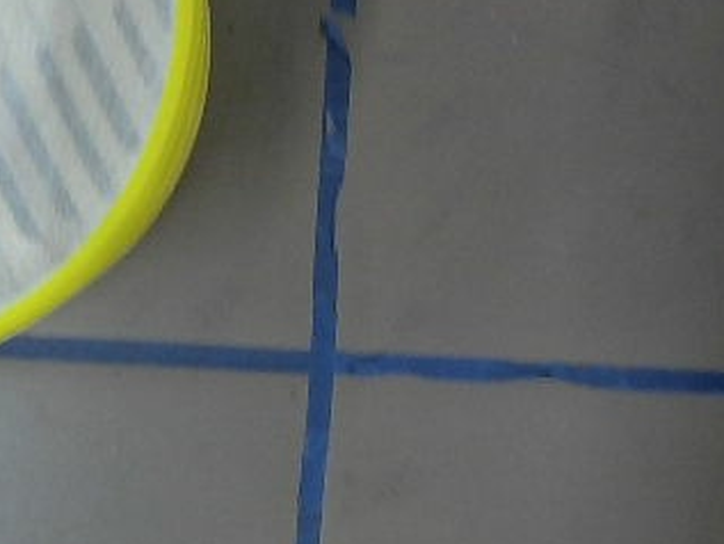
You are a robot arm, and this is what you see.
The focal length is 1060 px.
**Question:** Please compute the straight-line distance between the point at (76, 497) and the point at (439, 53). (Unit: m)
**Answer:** 0.230 meters

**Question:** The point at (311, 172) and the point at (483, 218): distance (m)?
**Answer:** 0.071 meters

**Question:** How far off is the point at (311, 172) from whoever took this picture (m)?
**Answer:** 0.424 meters

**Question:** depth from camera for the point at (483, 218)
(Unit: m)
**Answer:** 0.434 meters

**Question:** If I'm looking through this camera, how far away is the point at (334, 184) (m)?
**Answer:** 0.426 meters

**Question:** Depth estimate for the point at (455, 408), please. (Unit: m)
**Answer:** 0.440 meters

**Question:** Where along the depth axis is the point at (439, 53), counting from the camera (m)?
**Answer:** 0.426 meters

